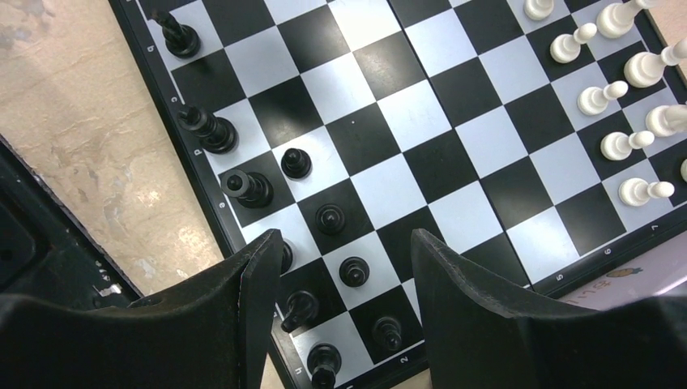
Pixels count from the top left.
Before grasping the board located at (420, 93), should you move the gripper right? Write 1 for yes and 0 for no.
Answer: 1
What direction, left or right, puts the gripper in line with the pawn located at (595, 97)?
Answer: Right, I think.
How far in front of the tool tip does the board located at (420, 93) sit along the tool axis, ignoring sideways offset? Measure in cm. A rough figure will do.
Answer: Estimated 9 cm.
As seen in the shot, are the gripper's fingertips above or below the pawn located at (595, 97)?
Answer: The gripper's fingertips appear below the pawn located at (595, 97) in the shot.
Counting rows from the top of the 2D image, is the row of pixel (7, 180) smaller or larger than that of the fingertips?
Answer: The row number is smaller for pixel (7, 180).
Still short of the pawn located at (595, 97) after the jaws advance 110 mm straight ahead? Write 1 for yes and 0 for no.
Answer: 0
